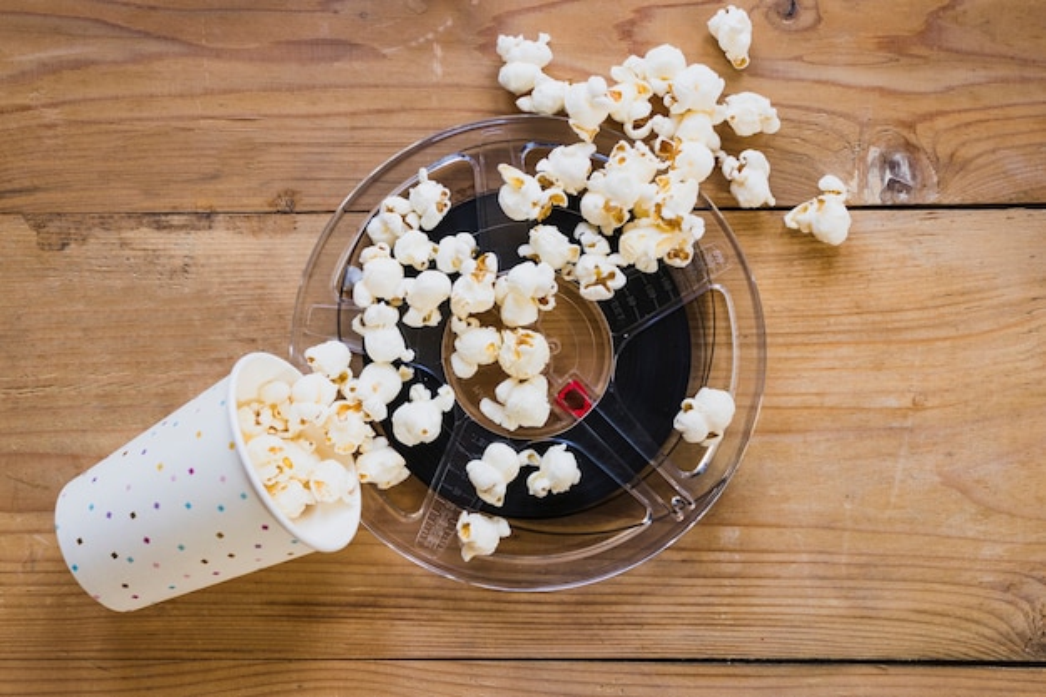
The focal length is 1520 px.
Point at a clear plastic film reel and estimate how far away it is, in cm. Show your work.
Position in the image: (582, 373)
Edge pixels: (391, 159), (675, 537)
Apparent size = √((675 - 391)² + (537 - 159)²) = 473 px
Real size ≈ 18.0 cm
Distance = focal length · real size / apparent size = 1520 · 18.0 / 473 = 57.8 cm
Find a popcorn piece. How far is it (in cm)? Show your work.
Position in the image: (518, 403)
Edge pixels: (482, 412), (547, 396)
Apparent size = √((547 - 482)² + (412 - 396)²) = 67 px
Real size ≈ 2.5 cm
Distance = focal length · real size / apparent size = 1520 · 2.5 / 67 = 56.7 cm
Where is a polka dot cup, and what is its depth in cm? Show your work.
Position in the image: (186, 507)
Edge pixels: (62, 554), (356, 490)
Apparent size = √((356 - 62)² + (554 - 490)²) = 301 px
Real size ≈ 10.3 cm
Distance = focal length · real size / apparent size = 1520 · 10.3 / 301 = 52.0 cm
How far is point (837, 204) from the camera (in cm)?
58.8
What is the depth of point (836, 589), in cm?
59.2
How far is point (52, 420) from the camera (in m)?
0.59
